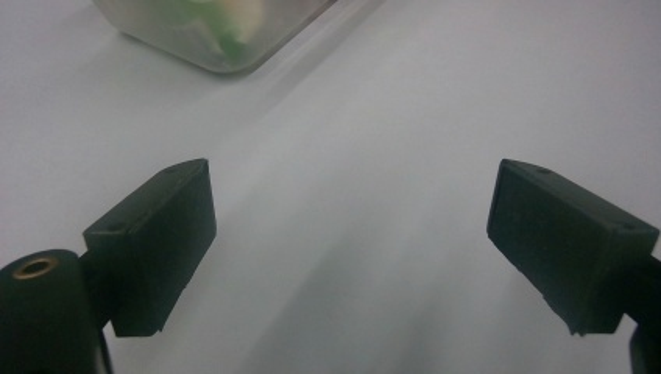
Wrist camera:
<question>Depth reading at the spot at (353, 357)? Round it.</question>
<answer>About 0.11 meters.</answer>
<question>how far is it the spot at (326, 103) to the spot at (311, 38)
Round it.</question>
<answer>About 0.06 meters.</answer>
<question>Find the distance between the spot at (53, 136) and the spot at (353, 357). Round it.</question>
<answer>About 0.20 meters.</answer>
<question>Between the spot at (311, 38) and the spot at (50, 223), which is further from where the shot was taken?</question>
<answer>The spot at (311, 38).</answer>
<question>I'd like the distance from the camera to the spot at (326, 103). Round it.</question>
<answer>About 0.19 meters.</answer>
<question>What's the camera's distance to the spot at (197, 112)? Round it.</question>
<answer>About 0.19 meters.</answer>
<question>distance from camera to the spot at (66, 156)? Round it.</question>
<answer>About 0.18 meters.</answer>
